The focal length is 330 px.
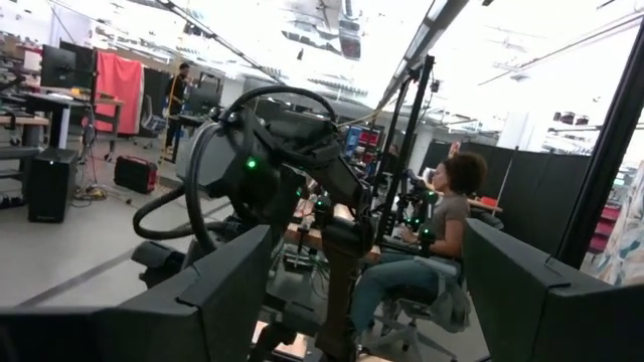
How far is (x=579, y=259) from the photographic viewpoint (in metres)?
0.581

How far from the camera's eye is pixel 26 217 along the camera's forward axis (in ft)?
9.426

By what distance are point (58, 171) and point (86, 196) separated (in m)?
0.743

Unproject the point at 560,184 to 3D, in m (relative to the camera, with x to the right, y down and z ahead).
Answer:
(2.197, 0.009, 2.991)

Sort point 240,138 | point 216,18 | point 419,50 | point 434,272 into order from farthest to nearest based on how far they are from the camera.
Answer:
point 216,18, point 419,50, point 434,272, point 240,138

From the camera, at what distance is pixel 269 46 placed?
5.277 m

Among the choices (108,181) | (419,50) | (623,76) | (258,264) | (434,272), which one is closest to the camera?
(258,264)

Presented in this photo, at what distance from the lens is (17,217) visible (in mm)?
2838

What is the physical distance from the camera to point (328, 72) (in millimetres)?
5260

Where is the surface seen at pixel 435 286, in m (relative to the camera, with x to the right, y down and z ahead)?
(0.604, 0.557, 1.763)

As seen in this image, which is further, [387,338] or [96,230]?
[96,230]

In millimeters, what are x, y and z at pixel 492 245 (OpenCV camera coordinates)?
(43, 16, 83)

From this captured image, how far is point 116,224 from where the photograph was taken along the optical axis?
3.159 meters

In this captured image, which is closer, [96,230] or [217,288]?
[217,288]

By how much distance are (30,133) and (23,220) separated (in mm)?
917

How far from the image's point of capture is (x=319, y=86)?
5.374 meters

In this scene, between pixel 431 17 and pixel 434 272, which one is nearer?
pixel 434 272

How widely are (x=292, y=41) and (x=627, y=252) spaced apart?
4.848m

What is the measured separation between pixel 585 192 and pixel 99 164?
554.8 cm

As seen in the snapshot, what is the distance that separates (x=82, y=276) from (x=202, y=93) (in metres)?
3.843

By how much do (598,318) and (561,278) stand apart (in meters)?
0.012

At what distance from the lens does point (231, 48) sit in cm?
519.0

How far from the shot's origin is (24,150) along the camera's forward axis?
9.756 feet
